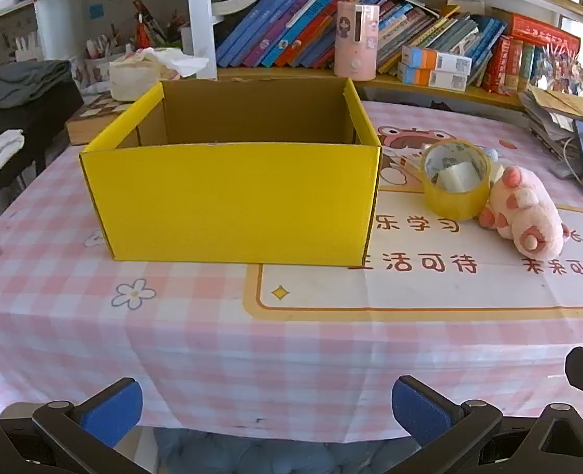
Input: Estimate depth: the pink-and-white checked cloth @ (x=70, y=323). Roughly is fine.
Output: That's 29cm.
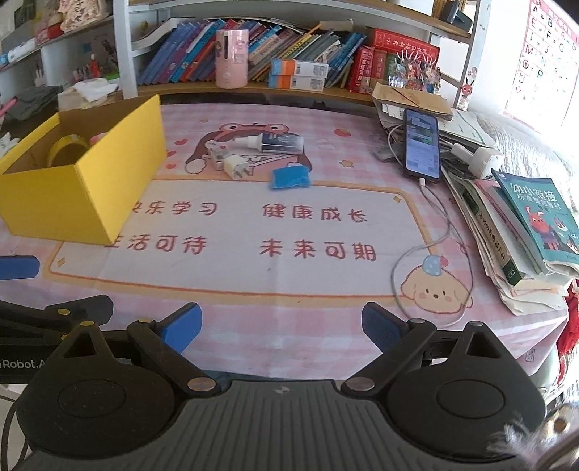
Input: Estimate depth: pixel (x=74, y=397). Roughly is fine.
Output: That's 4cm.
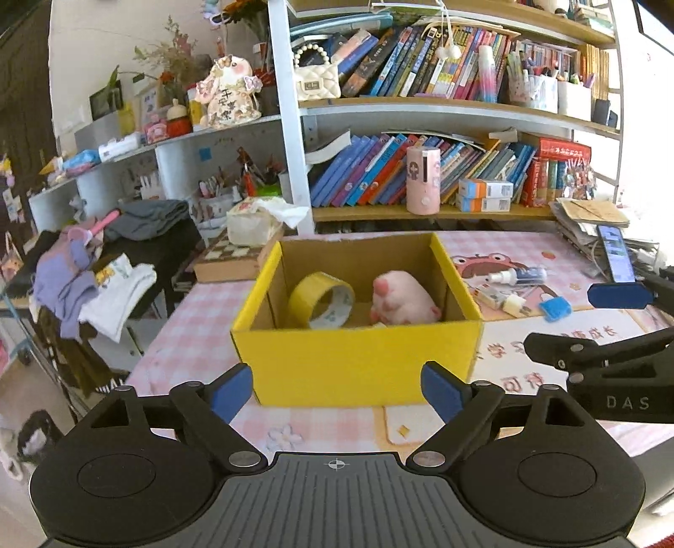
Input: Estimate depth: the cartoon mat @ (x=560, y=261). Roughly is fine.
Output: That's 58cm.
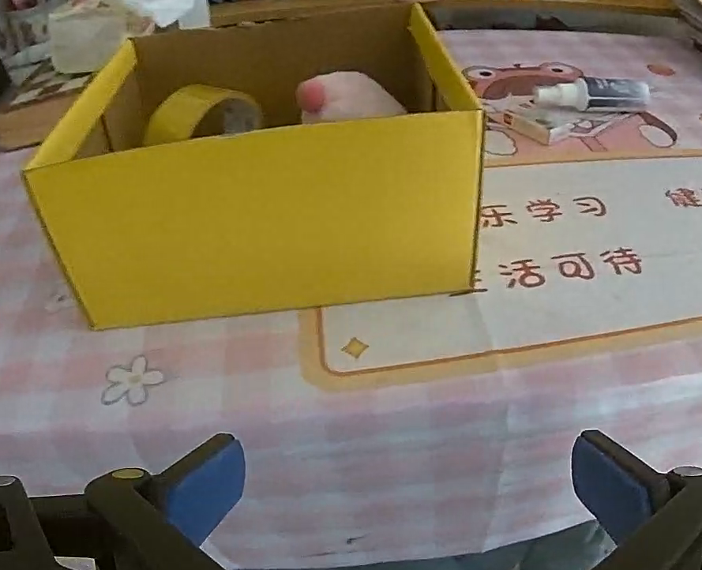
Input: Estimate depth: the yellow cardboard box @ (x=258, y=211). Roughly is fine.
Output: That's 30cm.
